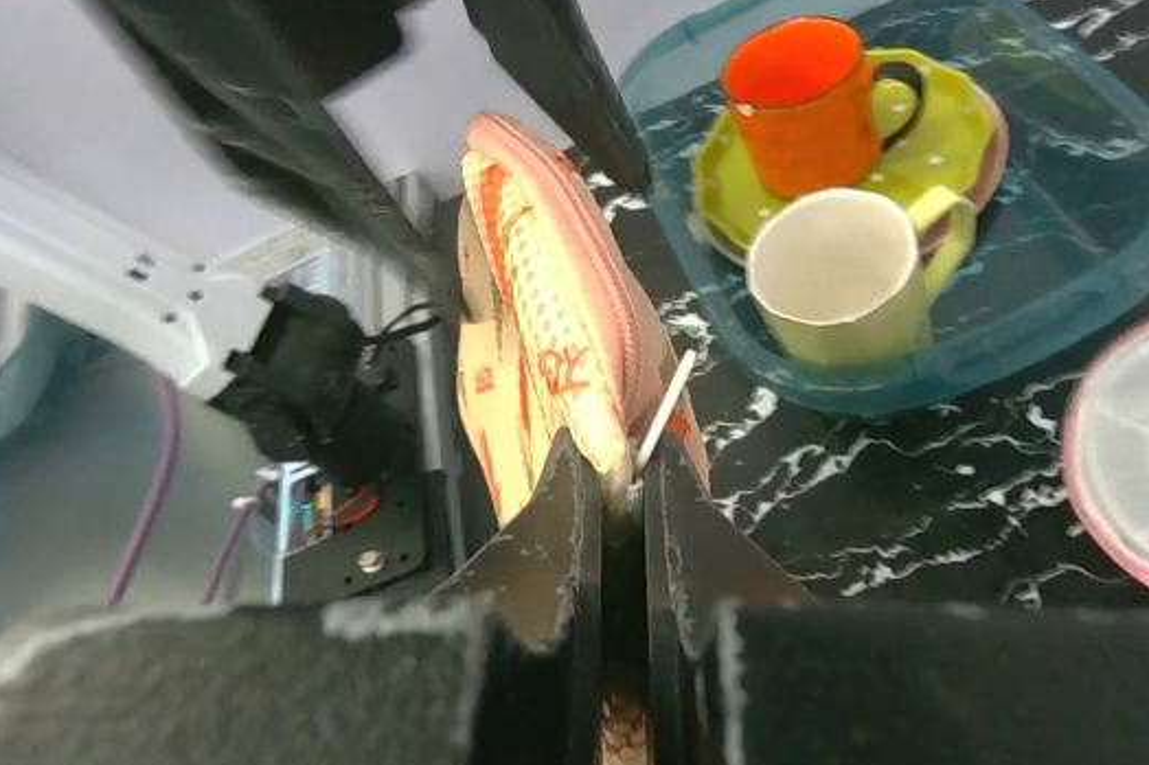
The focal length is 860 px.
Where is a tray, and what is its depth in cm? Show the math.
Location: (1095, 209)
Endpoints: (686, 278), (1102, 70)
Apparent span = √((1102 - 686)² + (278 - 70)²) = 465 px
Physical span ≈ 25.2 cm
Depth = focal length · physical span / apparent span = 860 · 25.2 / 465 = 46.6 cm
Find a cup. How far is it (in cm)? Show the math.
Location: (797, 84)
Endpoints: (742, 135), (910, 65)
Apparent span = √((910 - 742)² + (135 - 65)²) = 182 px
Physical span ≈ 10.5 cm
Depth = focal length · physical span / apparent span = 860 · 10.5 / 182 = 49.6 cm
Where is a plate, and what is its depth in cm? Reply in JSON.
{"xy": [943, 150], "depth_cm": 54.7}
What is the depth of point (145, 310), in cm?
44.4
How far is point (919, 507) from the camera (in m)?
0.443
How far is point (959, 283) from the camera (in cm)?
51.3
